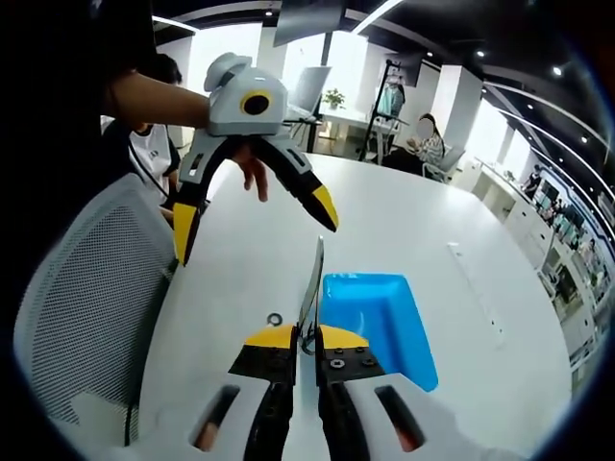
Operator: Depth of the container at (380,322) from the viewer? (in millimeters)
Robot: Approximately 256 mm.
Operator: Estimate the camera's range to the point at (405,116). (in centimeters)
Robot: Approximately 321.7 cm.
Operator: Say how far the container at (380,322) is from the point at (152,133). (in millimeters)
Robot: Approximately 872 mm.
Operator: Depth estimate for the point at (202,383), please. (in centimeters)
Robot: Approximately 15.8 cm.
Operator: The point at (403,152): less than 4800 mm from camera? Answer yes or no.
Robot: Yes.
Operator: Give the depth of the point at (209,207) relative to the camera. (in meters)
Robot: Approximately 0.389 m.
